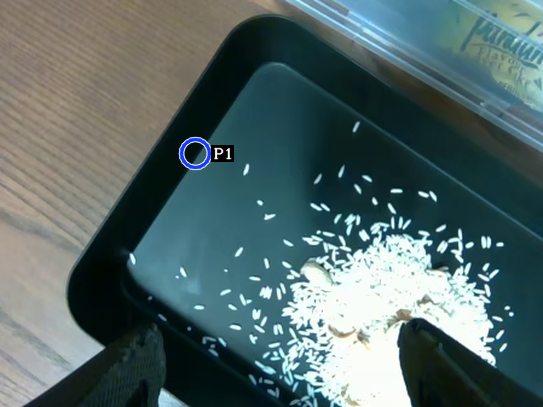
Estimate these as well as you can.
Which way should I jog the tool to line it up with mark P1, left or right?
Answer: left
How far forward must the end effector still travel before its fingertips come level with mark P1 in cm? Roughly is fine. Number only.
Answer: 15
